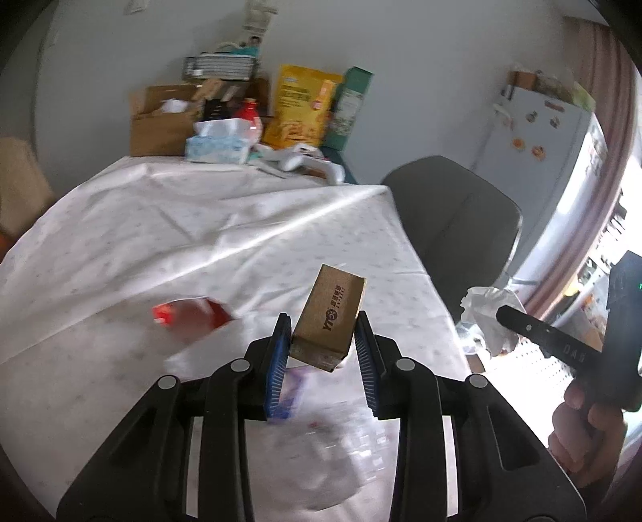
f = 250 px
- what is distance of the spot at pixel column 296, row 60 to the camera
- It's 73.3 cm away.
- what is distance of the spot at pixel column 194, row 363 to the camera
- It's 15.7 cm away.
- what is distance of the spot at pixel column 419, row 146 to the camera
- It's 99.7 cm away.
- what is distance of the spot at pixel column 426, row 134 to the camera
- It's 96.2 cm away.
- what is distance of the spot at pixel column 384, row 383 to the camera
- It's 7.0 cm away.
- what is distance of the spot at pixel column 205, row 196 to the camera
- It's 37.7 cm away.
